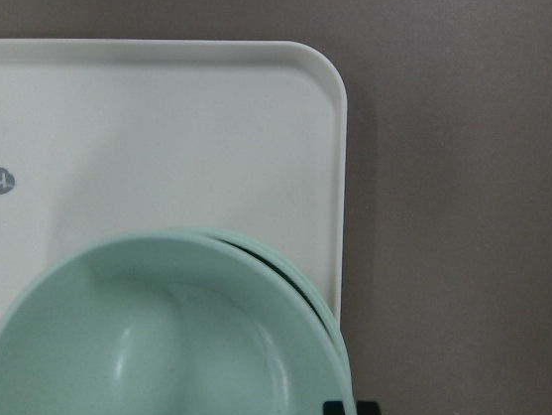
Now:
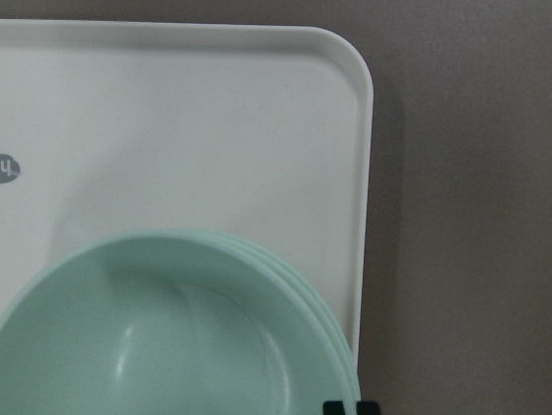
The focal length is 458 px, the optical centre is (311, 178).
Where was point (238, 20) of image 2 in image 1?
[219, 35]
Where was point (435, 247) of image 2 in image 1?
[408, 242]
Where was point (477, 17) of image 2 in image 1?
[441, 29]
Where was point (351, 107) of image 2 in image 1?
[327, 115]
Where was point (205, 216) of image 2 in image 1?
[194, 220]
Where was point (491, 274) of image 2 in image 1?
[459, 265]
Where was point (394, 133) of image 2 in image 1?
[368, 138]
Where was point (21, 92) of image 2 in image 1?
[13, 107]
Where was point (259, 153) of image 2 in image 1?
[242, 159]
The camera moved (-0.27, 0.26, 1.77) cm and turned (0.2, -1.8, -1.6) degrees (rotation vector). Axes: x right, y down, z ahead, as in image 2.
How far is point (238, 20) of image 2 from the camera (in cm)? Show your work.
In image 1: (219, 35)
Lens distortion: small
With the camera's turn undone = (219, 35) rotated by (-0.2, 1.8, 1.6) degrees = (238, 35)
Shift in y = 35 - 20 = 15 px
Pixels from centre = 35 - 178 = -143 px
Depth = (focal length * move down - pixels from centre * move ahead) / shift = (458 * 0.26 - (-143) * 1.77) / 15 = (119.08 - (-253.11)) / 15 = 372.19 / 15 = 24.8 cm
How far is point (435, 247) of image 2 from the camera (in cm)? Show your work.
In image 1: (408, 242)
Lens distortion: small
With the camera's turn undone = (408, 242) rotated by (-0.2, 1.8, 1.6) degrees = (421, 247)
Shift in x = 421 - 435 = -14 px
Pixels from centre = 421 - 311 = 110 px
Depth = (focal length * move right - pixels from centre * move ahead) / shift = (458 * (-0.27) - 110 * 1.77) / (-14) = (-123.66 - 194.7) / (-14) = -318.36 / (-14) = 22.7 cm
